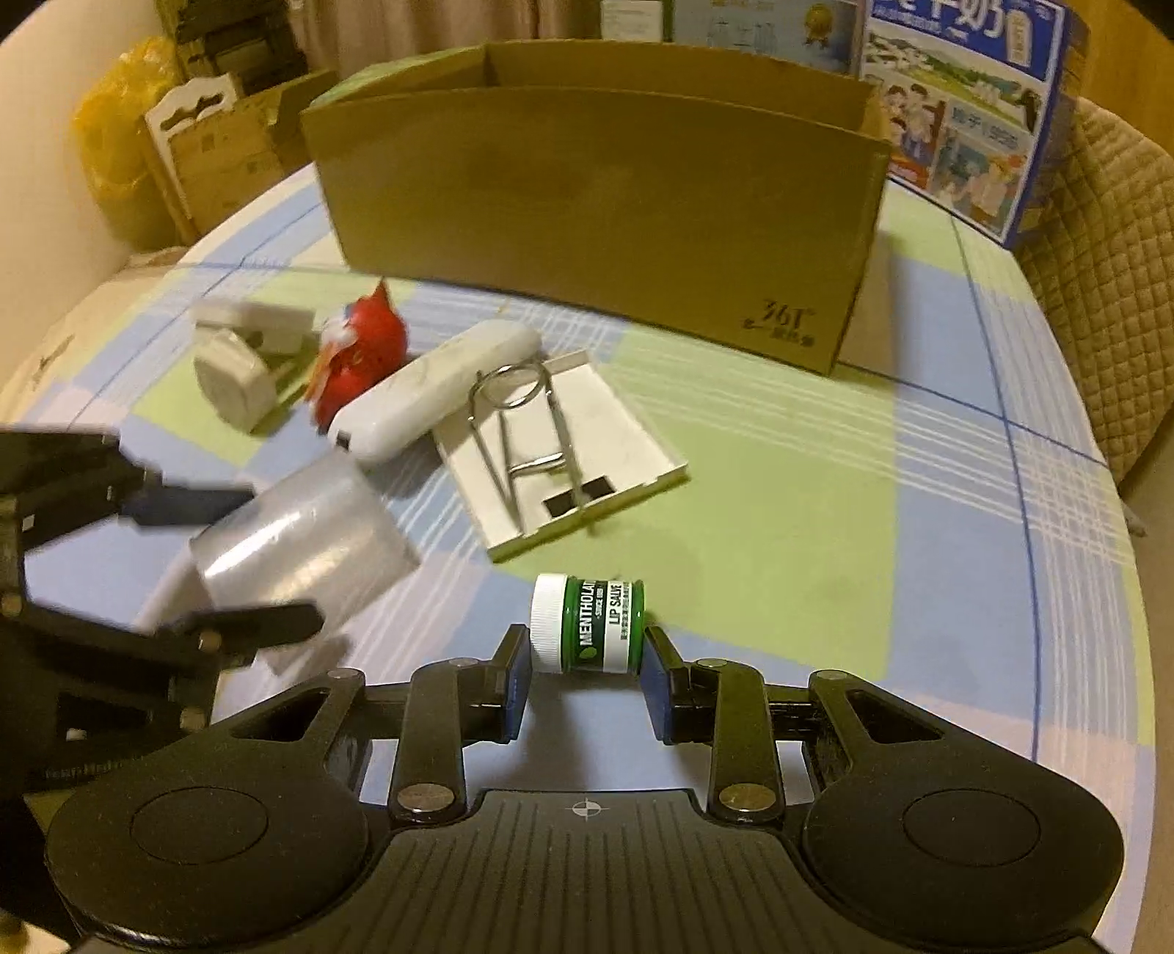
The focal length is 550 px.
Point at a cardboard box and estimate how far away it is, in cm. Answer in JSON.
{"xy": [695, 190], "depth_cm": 20.8}
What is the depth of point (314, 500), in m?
0.179
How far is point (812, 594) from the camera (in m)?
0.186
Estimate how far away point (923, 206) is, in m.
0.412
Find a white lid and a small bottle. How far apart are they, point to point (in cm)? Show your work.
White lid: at (552, 584), depth ≈ 14.3 cm
Small bottle: at (585, 624), depth ≈ 13.8 cm
Offset in the image plane ≈ 1.3 cm
Depth offset = 14.3 - 13.8 = 0.5 cm
Distance = sqrt(offset in the image plane^2 + depth offset^2) = sqrt(1.3^2 + 0.5^2) = 1.4 cm
